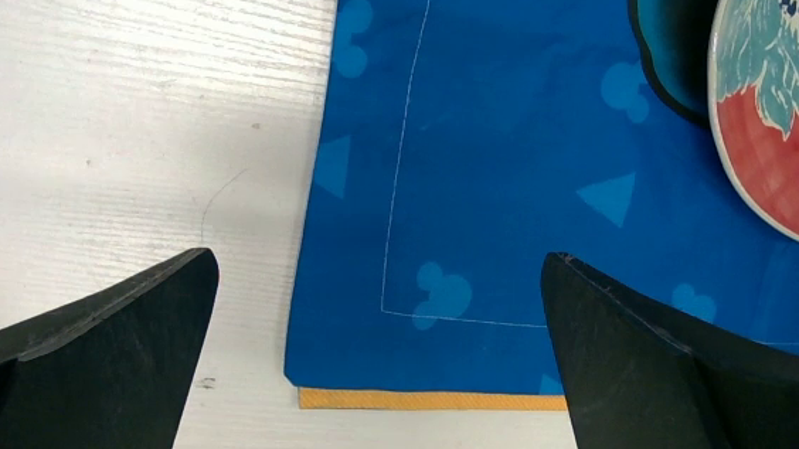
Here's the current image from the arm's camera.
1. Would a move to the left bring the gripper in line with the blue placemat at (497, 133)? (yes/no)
no
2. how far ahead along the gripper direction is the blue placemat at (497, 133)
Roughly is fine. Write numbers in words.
one hundred twenty-three millimetres
